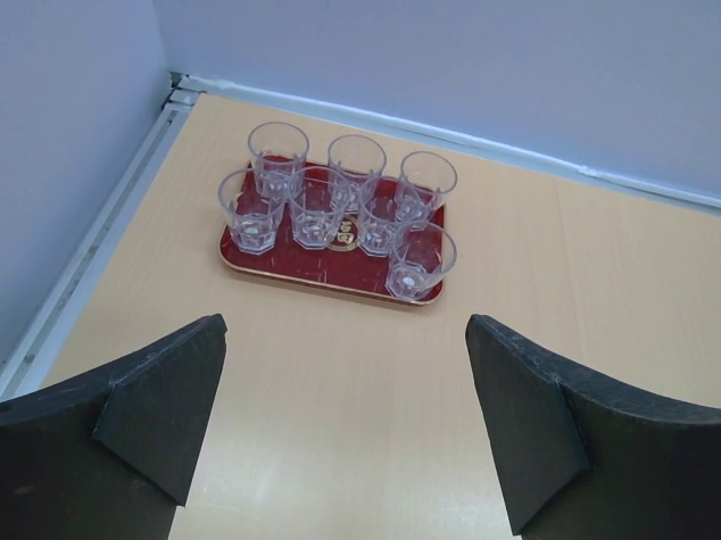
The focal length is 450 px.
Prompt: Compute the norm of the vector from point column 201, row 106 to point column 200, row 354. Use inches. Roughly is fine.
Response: I'd say 21 inches.

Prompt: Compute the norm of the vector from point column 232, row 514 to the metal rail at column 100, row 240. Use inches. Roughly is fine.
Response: I'd say 12 inches.

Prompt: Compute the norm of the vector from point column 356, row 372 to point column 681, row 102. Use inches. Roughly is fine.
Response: I'd say 21 inches.

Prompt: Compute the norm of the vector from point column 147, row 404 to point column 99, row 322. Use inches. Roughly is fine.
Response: I'd say 14 inches.

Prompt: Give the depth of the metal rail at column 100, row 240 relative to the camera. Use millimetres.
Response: I'd estimate 469 millimetres.

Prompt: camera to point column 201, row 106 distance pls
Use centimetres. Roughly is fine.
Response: Somewhere near 58 centimetres.

